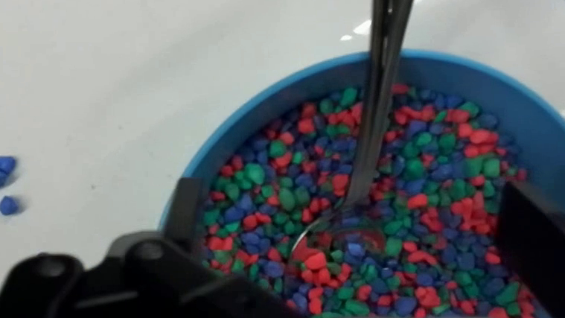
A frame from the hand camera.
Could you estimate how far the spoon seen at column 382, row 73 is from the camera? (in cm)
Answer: roughly 18.8 centimetres
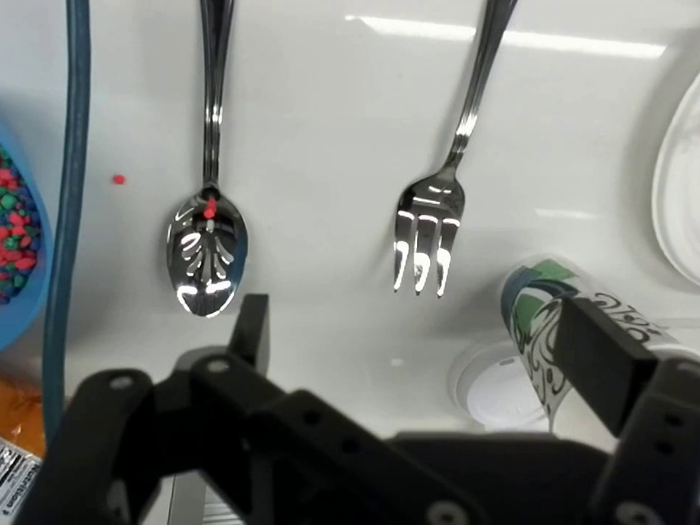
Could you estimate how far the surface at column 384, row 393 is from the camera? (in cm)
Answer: roughly 42.6 centimetres
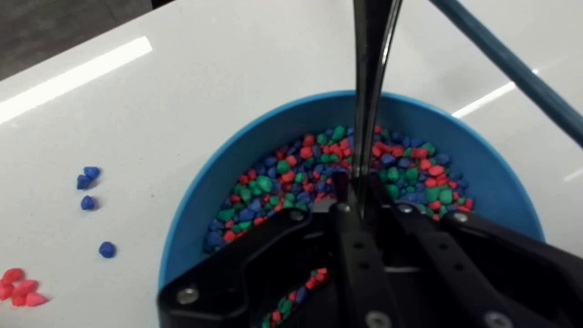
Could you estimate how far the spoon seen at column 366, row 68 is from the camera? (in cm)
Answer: roughly 13.4 centimetres
